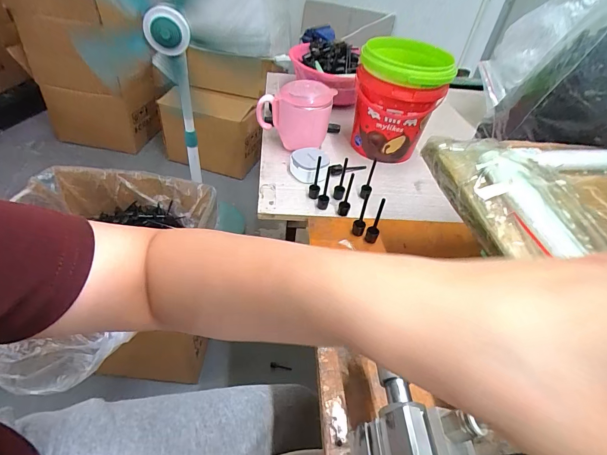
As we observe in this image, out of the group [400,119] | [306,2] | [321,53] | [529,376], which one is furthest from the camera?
[306,2]

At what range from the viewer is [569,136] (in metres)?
0.381

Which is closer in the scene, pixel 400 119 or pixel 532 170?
pixel 532 170

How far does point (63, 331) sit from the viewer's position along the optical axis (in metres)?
0.216

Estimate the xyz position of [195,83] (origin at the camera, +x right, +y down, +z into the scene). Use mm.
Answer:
(-503, -673, 1586)

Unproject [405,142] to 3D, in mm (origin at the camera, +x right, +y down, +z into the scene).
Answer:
(156, -131, 521)

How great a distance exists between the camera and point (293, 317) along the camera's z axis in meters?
0.145

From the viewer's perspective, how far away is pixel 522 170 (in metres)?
0.282

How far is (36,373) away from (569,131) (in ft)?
2.714

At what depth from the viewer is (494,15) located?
4.752 ft

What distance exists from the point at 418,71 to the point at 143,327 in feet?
1.437

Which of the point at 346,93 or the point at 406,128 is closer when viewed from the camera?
the point at 406,128

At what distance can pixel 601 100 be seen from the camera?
0.356 m

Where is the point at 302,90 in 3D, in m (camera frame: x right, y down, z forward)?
(-0.002, -0.201, 0.495)

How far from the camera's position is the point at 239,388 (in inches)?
18.28

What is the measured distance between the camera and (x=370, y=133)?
519 mm

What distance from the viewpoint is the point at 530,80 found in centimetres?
40.2

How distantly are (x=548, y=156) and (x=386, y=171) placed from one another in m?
0.251

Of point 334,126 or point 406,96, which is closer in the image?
point 406,96

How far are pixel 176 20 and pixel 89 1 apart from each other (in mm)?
781

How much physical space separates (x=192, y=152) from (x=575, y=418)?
46.63 inches

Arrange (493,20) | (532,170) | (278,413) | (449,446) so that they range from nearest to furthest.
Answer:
(449,446) → (532,170) → (278,413) → (493,20)
